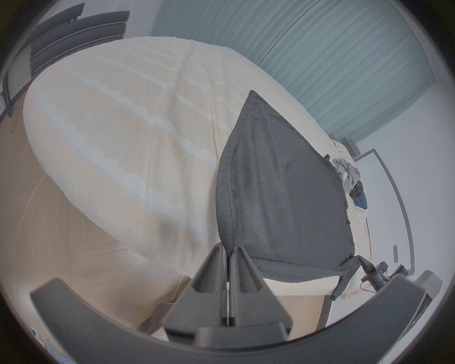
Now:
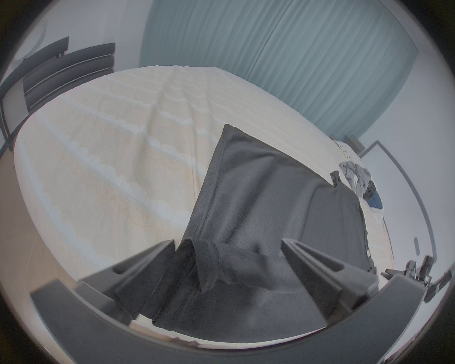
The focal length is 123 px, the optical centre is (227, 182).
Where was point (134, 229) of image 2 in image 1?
[164, 155]
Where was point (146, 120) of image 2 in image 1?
[173, 80]
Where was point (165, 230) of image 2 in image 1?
[189, 161]
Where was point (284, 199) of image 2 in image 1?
[281, 164]
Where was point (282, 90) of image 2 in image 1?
[290, 83]
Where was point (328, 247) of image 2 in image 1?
[314, 213]
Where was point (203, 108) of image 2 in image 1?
[220, 81]
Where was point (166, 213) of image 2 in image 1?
[191, 149]
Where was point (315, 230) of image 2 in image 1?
[304, 196]
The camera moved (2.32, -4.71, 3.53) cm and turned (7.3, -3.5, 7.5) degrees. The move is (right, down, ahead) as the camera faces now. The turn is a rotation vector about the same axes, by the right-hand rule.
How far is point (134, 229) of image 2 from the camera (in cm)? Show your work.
Same point in image 1: (164, 155)
Lens distortion: too large to triangulate
Depth ≈ 9.1 cm
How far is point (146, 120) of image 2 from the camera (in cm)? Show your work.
Same point in image 1: (173, 80)
Lens distortion: too large to triangulate
Depth ≈ 16.6 cm
